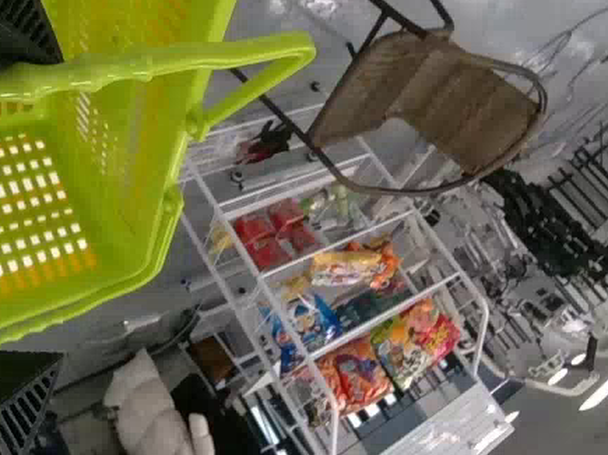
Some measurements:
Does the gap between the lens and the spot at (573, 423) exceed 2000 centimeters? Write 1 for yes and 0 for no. 0
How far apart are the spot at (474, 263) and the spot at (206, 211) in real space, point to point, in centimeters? 199.8 centimeters
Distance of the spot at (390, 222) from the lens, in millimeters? 1966 millimeters
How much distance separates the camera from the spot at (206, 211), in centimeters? 256.9 centimeters
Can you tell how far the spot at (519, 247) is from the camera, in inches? 148.1 inches
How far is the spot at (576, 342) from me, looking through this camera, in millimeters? 3609 millimeters
